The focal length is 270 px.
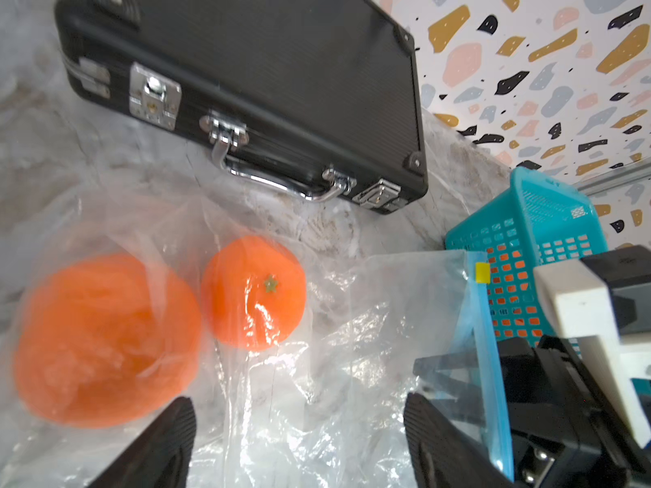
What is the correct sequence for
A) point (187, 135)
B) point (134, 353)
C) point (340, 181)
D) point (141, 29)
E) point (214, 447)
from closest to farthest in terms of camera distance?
point (134, 353), point (141, 29), point (214, 447), point (187, 135), point (340, 181)

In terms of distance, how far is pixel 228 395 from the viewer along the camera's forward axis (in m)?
0.18

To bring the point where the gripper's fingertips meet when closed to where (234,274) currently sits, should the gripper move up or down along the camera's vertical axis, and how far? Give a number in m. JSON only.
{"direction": "up", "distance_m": 0.036}

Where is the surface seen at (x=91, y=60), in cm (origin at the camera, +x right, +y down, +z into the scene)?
(-13.2, -9.6, 14.5)

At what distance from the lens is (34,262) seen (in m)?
0.14

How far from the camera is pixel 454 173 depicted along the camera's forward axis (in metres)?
0.45

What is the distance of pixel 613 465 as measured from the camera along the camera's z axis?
0.14 metres

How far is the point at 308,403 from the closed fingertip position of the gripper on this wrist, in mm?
140

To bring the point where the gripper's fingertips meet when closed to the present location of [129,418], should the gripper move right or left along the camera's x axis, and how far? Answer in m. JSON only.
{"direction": "left", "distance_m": 0.085}

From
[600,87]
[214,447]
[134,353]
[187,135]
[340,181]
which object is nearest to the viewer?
[134,353]

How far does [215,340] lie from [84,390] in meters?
0.08

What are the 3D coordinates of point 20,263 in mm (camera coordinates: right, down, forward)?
(-170, 10, 136)

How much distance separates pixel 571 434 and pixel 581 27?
1.488 feet

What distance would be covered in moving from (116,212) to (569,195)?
19.99 inches

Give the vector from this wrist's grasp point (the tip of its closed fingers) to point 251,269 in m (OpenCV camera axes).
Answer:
(-0.036, -0.039, 0.068)

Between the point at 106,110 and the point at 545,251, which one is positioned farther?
the point at 545,251

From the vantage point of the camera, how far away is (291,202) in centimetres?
25.2

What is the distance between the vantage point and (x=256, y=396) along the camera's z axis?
0.19 metres

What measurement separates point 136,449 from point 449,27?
1.582 feet

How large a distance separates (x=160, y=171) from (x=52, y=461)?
170 mm

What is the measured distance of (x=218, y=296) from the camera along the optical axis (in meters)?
0.17

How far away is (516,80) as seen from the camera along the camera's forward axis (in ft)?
1.46

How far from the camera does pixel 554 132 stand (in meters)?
0.54

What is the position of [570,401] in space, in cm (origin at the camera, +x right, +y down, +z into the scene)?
(14.0, 8.5, 16.9)

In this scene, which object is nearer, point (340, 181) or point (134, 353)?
point (134, 353)

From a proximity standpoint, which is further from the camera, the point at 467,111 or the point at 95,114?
the point at 467,111

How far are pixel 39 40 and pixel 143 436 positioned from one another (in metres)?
0.24
